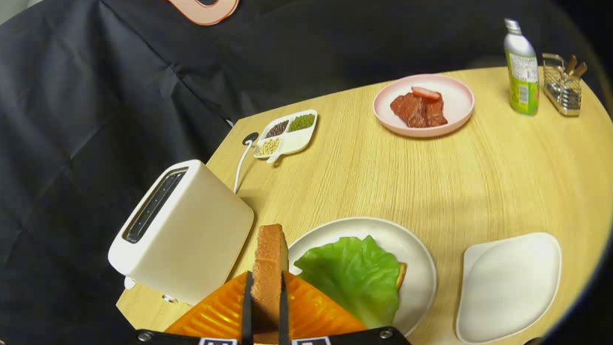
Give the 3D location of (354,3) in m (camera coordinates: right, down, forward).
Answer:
(0.147, -0.495, 0.476)

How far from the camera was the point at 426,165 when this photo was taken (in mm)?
339

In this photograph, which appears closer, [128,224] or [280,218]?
[128,224]

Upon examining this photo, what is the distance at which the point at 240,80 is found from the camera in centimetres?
92.3

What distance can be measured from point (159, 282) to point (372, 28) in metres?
0.757

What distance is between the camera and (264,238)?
15.7cm

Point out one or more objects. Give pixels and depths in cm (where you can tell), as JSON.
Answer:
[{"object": "wire holder", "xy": [561, 85]}, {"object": "green leaf", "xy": [357, 274], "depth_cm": 23.3}, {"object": "round white plate", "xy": [415, 255], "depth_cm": 23.2}, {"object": "green bottle", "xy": [521, 69]}, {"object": "white tray", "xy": [509, 285]}, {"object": "wooden table", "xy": [453, 181], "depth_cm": 29.5}]

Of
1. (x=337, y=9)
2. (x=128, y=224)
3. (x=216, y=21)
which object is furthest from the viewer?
(x=216, y=21)

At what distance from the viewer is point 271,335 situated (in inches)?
3.74

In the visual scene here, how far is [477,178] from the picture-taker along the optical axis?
27.6 cm

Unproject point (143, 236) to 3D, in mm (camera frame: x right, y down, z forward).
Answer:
(-188, 87, 231)

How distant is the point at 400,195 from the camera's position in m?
0.324

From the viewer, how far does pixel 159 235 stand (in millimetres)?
238

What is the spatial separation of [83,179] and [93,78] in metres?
0.476

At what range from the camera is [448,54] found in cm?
49.3

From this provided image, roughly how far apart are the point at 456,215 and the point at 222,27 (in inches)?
35.23

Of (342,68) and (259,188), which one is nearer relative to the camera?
(259,188)

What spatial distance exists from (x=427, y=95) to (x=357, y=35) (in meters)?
0.324
